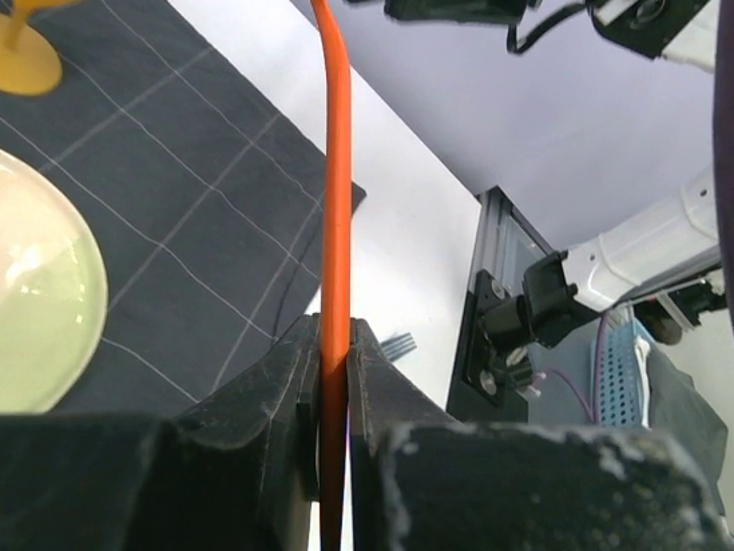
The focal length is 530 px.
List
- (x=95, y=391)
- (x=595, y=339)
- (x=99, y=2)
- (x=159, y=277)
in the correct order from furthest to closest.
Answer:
1. (x=595, y=339)
2. (x=99, y=2)
3. (x=159, y=277)
4. (x=95, y=391)

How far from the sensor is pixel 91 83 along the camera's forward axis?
0.43m

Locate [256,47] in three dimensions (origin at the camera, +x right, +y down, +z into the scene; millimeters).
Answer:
(-131, -269, 607)

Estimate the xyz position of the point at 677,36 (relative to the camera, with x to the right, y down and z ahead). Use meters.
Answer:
(0.185, -0.142, 0.311)

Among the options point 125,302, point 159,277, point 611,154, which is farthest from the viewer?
point 611,154

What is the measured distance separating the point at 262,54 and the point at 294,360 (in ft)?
1.93

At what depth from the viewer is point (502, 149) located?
2.720 ft

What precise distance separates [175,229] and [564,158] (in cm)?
62.2

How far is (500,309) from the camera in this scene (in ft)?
2.18

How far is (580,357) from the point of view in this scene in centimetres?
86.0

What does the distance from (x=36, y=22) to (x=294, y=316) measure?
325 millimetres

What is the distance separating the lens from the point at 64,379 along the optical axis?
314 mm

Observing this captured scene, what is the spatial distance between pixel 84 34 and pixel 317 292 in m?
0.31

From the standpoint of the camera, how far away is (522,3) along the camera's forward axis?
0.23m

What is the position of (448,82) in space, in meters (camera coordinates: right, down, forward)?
(0.121, -0.288, 0.777)

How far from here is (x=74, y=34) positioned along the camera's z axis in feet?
1.43

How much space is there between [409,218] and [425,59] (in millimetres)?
257

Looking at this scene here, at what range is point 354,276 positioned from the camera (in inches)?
22.06

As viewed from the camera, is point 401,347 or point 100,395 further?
point 401,347

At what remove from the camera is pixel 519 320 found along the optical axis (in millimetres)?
641

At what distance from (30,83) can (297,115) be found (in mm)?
286

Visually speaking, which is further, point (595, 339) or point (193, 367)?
point (595, 339)
